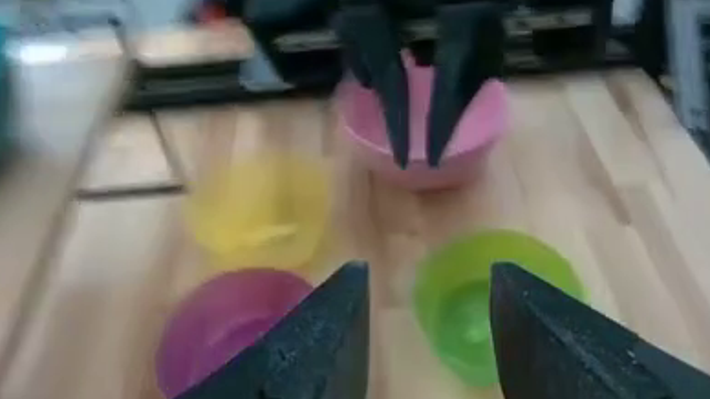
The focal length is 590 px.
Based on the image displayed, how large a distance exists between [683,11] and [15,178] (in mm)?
606

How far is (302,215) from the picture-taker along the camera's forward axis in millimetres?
533

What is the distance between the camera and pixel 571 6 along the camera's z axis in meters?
0.283

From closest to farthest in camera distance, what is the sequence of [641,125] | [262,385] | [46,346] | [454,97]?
[262,385] → [454,97] → [46,346] → [641,125]

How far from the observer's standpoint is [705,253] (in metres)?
0.470

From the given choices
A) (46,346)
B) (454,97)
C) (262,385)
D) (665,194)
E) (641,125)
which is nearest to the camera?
(262,385)

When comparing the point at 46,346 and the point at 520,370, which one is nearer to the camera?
the point at 520,370

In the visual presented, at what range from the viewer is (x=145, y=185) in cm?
57.7

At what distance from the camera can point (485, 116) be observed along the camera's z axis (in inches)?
21.12

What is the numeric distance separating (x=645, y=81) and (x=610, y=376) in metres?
0.657

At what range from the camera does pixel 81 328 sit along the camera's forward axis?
0.471 meters

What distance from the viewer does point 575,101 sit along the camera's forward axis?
2.033 feet

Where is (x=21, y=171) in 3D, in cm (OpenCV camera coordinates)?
(-20.9, -1.8, 37.7)

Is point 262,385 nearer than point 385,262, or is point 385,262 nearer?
point 262,385

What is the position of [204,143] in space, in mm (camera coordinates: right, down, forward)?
(-155, -58, 616)

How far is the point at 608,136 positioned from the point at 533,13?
33.4 centimetres

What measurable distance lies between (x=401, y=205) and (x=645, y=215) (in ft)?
0.694

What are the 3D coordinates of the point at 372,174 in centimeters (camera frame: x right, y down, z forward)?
(1.7, -2.4, 56.4)

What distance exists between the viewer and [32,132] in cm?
40.3

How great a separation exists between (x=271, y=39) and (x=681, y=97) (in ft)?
1.515

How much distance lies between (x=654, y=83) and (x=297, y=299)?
1.523ft

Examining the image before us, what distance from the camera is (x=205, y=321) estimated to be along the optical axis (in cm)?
43.6
